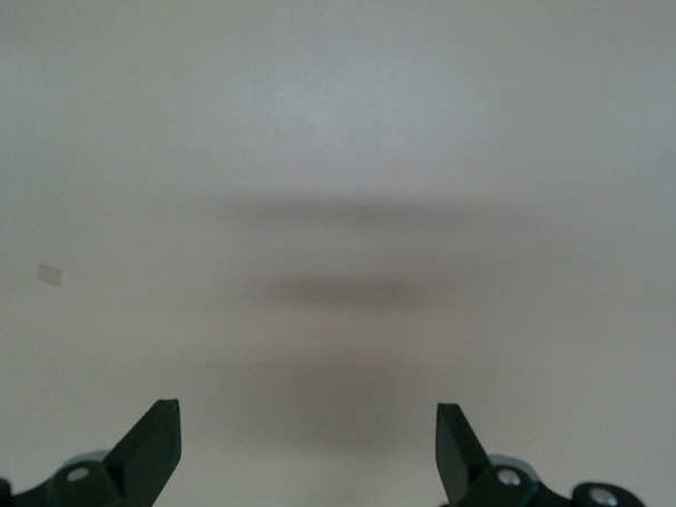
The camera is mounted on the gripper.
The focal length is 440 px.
Under 100cm from the camera, the spot at (611, 268)? Answer yes or no.
Yes
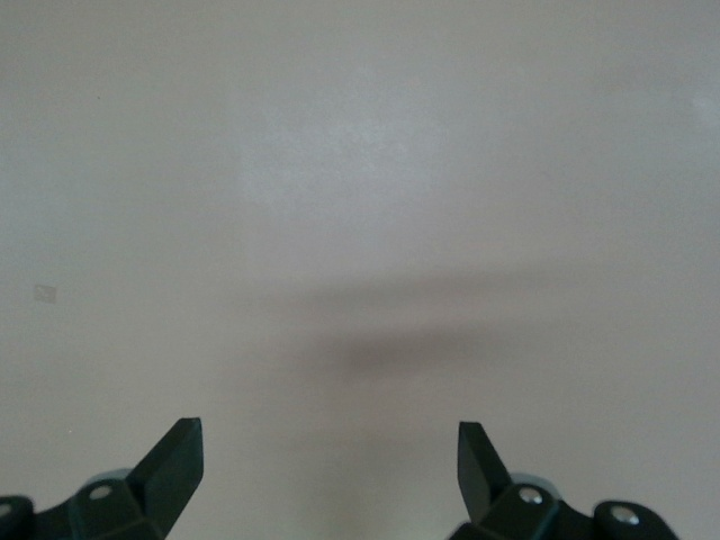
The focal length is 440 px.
Under 83cm from the camera, the spot at (272, 446)? Answer yes or no.
Yes
